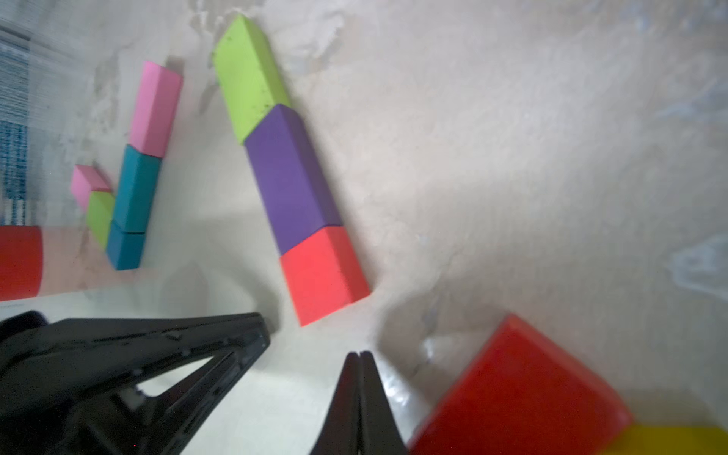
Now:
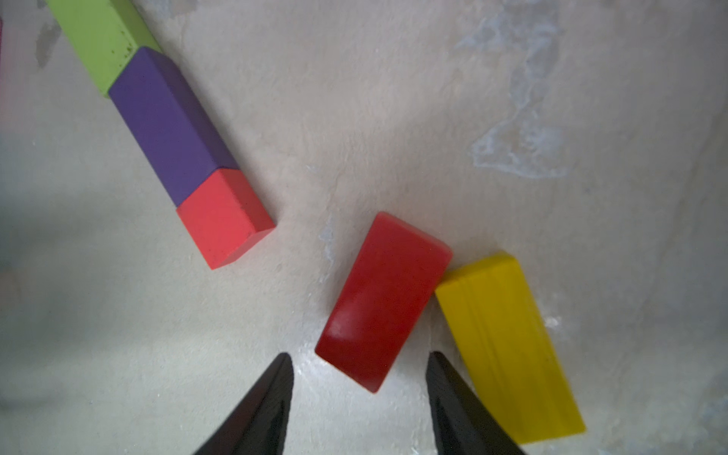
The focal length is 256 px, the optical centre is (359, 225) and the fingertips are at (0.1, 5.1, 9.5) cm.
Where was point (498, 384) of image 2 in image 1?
out of view
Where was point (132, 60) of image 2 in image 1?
[267, 115]
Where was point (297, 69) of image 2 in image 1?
[420, 131]
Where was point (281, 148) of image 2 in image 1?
[390, 211]
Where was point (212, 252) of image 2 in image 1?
[305, 310]
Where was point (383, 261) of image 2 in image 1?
[513, 389]
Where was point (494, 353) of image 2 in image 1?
out of view
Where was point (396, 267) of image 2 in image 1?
[533, 404]
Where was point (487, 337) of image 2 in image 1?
out of view
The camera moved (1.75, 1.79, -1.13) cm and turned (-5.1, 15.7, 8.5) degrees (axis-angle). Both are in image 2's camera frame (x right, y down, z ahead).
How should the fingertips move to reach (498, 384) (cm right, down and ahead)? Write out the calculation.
Match in image 1: out of view, so can't triangulate
Depth by eye ≈ 9.1 cm
Right of the camera ≈ 4.9 cm
Down from the camera ≈ 5.3 cm
From the fingertips = (right, down, depth) − fingertips = (4.9, 5.3, 9.1) − (0.1, 5.1, 9.5) = (4.8, 0.2, -0.4) cm
Is that point where the fingertips would close? maybe
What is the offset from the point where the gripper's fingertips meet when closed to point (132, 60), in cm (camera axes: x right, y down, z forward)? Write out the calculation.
Match in image 1: (267, 115)
Lens distortion: small
Without the rotation = (267, 115) rotated by (5.1, -15.7, -8.5) degrees = (148, 89)
Disparity in y = 89 − 60 = 29 px
Pixels from centre = 89 − 225 = -136 px
Depth = (focal length × move down − pixels from centre × move ahead) ÷ disparity = (256 × 1.79 − (-136) × (-1.13)) ÷ 29 = (458.24 − 153.68) ÷ 29 = 304.56 ÷ 29 = 10.5 cm
Right of the camera ≈ -9.4 cm
Down from the camera ≈ -6.4 cm
From the fingertips = (right, down, depth) − fingertips = (-9.4, -6.4, 10.5) − (0.1, 5.1, 9.5) = (-9.5, -11.5, 1.0) cm
Is that point where the fingertips would close? no
